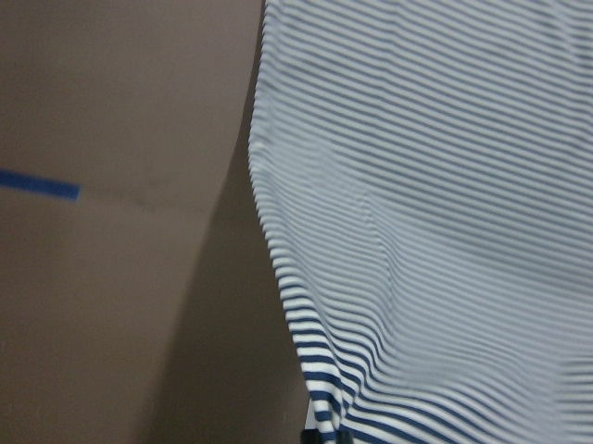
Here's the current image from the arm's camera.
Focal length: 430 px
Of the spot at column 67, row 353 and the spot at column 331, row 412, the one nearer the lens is the spot at column 331, row 412.
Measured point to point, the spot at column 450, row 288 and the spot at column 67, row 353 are 0.267 m apart.
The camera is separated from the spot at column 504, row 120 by 0.316 m.
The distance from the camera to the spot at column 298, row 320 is 0.187 m.
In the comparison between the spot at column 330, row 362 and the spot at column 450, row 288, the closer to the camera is the spot at column 330, row 362.
